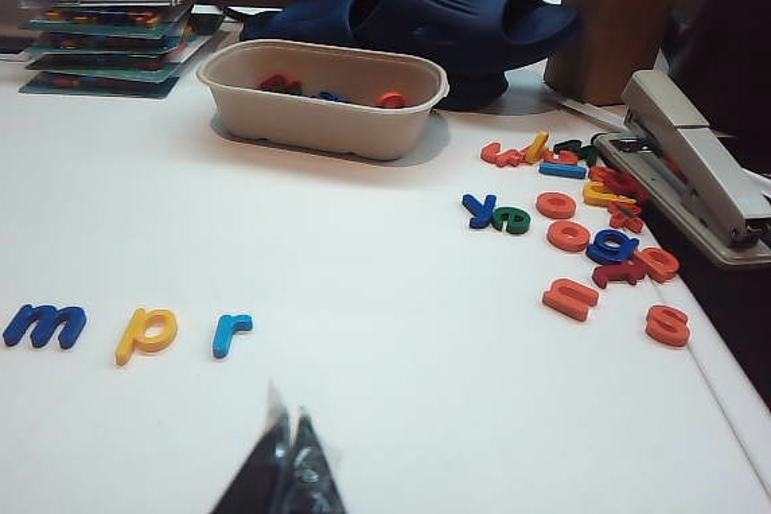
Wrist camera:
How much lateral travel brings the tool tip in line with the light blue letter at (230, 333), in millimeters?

left 51 mm

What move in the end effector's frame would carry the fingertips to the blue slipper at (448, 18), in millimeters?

right 81 mm, down 59 mm, forward 433 mm

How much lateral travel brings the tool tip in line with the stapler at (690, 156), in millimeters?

right 215 mm

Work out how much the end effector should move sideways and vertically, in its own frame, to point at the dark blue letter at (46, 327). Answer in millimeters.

left 140 mm, down 130 mm

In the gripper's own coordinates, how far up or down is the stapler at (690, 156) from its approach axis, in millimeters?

down 100 mm

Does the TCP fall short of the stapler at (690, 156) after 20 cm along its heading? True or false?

true

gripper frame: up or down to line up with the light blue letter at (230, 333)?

down

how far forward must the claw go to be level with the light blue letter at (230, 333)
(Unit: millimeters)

152 mm

